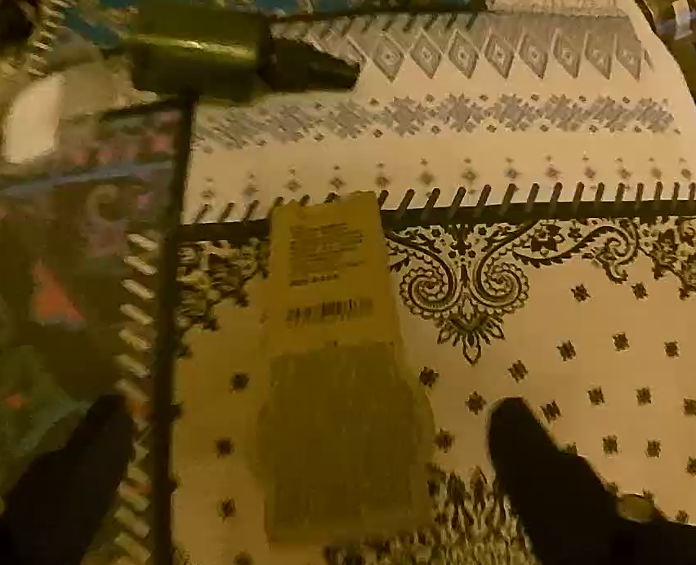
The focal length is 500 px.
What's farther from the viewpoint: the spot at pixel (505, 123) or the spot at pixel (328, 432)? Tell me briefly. I think the spot at pixel (505, 123).
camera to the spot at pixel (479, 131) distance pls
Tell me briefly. Close to 19.3 cm.
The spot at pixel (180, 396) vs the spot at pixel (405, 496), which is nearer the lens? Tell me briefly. Going with the spot at pixel (405, 496).
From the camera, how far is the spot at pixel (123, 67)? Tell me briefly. It's 21.9 cm away.
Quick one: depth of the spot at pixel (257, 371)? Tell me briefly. I'd estimate 17.0 cm.
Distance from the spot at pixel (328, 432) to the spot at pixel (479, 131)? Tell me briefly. Estimated: 13.5 cm.
